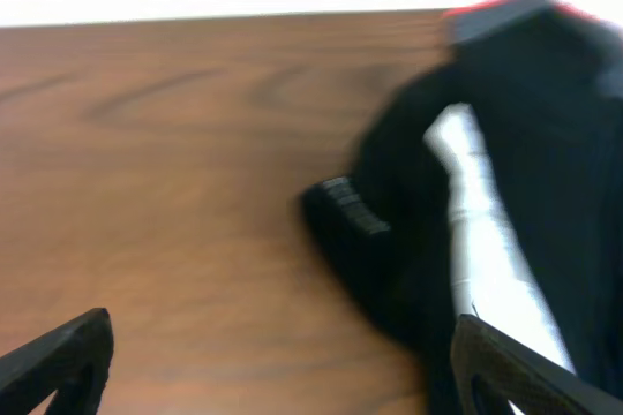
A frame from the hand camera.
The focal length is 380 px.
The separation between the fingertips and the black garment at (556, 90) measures two hundred seventy-five millimetres.
